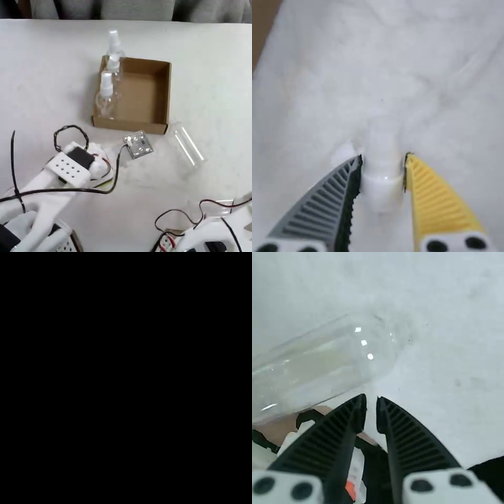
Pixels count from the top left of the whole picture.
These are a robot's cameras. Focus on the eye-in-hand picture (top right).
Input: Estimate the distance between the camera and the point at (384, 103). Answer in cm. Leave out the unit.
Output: 14.5
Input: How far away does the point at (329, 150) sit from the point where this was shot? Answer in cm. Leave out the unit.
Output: 15.9
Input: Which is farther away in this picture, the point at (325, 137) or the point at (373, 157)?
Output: point at (325, 137)
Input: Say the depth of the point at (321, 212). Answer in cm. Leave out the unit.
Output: 9.1
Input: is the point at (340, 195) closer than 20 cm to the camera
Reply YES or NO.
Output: YES
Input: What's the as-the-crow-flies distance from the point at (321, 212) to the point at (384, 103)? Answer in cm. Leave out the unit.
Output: 7.6
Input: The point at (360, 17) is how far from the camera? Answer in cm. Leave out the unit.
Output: 13.7
